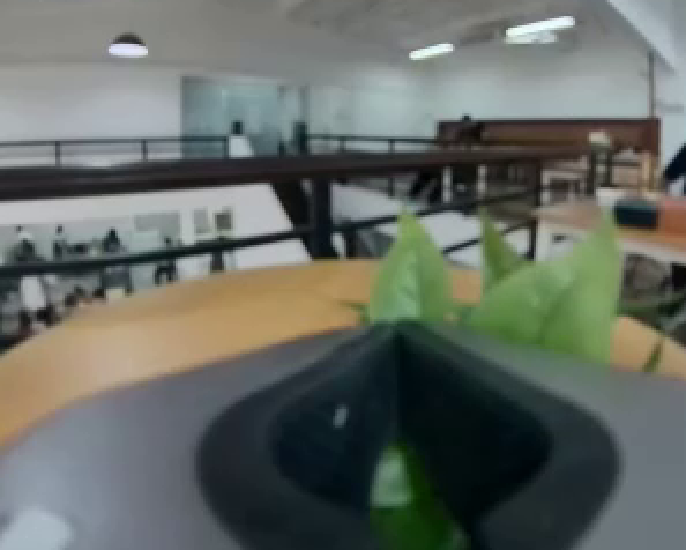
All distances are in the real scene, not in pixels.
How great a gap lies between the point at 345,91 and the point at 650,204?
6.851 meters

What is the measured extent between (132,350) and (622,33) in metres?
4.085

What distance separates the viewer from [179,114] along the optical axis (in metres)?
5.381

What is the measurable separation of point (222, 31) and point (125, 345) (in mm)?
6561

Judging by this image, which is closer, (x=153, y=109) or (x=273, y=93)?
(x=153, y=109)

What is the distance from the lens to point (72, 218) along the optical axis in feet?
17.506

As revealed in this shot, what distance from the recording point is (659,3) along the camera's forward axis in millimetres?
2246

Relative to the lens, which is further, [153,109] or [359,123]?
[359,123]

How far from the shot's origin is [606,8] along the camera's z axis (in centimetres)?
166.5

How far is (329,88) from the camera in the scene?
651.8 centimetres

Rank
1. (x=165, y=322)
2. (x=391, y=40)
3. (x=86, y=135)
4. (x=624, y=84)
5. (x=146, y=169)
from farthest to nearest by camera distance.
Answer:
(x=391, y=40) → (x=86, y=135) → (x=624, y=84) → (x=146, y=169) → (x=165, y=322)

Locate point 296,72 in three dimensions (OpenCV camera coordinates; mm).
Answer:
(-1024, -3890, 6076)

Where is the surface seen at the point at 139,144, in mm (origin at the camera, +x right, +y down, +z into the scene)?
(-3489, -1954, 5260)

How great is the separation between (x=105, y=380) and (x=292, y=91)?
716.4cm

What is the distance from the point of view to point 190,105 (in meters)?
5.607

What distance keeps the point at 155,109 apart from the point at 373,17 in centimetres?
422.8

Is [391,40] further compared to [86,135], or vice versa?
[391,40]

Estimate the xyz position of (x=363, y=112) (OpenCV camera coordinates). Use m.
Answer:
(0.396, -3.443, 6.882)

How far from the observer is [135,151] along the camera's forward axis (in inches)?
206.88

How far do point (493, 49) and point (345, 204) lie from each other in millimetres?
4357

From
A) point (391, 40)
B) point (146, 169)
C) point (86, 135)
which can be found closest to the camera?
point (146, 169)

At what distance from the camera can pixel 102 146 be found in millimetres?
4961

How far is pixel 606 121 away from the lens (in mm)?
4345
